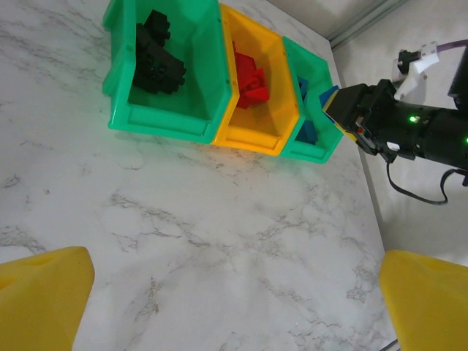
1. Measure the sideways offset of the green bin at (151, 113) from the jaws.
Around 8.8 centimetres left.
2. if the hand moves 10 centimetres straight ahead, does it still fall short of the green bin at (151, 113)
yep
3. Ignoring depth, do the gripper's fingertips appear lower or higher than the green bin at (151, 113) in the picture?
The gripper's fingertips are lower in the picture.
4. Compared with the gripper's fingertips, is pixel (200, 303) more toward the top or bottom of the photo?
Pixel (200, 303) is nearer the bottom of the photo than the gripper's fingertips.
